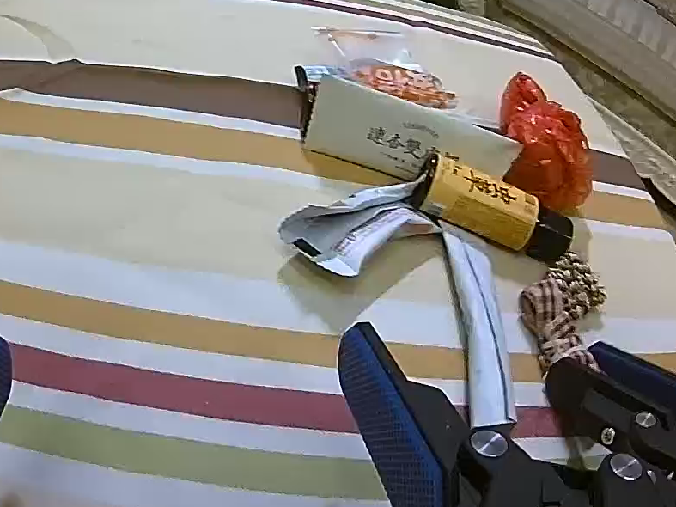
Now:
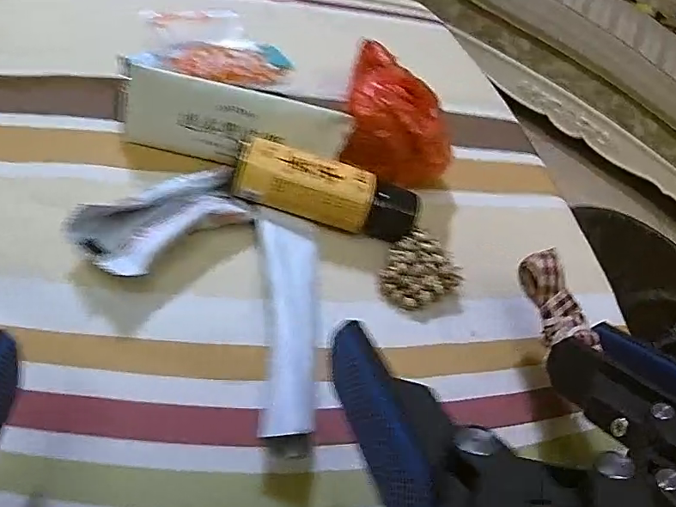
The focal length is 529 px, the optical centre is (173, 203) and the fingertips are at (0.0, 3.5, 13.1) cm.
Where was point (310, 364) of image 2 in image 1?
[505, 367]
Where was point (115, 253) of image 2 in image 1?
[328, 255]
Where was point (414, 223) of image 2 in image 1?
[569, 246]
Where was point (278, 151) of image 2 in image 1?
[463, 170]
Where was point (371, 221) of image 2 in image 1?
[533, 241]
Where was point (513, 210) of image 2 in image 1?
[634, 241]
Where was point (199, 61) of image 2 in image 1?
[381, 78]
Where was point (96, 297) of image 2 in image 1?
[306, 296]
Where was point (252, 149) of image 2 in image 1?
[441, 166]
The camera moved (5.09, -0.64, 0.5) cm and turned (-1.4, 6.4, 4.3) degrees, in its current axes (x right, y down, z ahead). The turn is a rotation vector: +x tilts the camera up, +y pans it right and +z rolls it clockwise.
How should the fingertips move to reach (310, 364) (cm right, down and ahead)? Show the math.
In image 1: (505, 367)
Lens distortion: too large to triangulate
Estimated depth ≈ 14.9 cm
Right of the camera ≈ 4.1 cm
Down from the camera ≈ 4.8 cm
Offset = (right, down, depth) − fingertips = (4.1, 4.8, 14.9) − (0.0, 3.5, 13.1) = (4.1, 1.3, 1.8) cm
Between the fingers? maybe
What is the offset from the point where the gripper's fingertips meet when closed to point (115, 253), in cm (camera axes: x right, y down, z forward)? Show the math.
In image 1: (328, 255)
Lens distortion: small
Without the rotation = (328, 255) rotated by (1.4, -6.4, -4.3) degrees = (268, 232)
Disparity in x = 268 − 115 = 153 px
Pixels from centre = 268 − 173 = 95 px
Depth = (focal length × move right − pixels from centre × move ahead) / disparity = (529 × 5.09 − 95 × 0.5) / 153 = (2692.61 − 47.5) / 153 = 2645.11 / 153 = 17.3 cm
Right of the camera = (x − centre x) × depth / focal length = (115 − 173) × 17.3 / 529 = -1.9 cm
Down from the camera = (y − centre y) × depth / focal length = (253 − 203) × 17.3 / 529 = 1.6 cm
Offset = (right, down, depth) − fingertips = (-1.9, 1.6, 17.3) − (0.0, 3.5, 13.1) = (-1.9, -1.9, 4.2) cm
Between the fingers? no
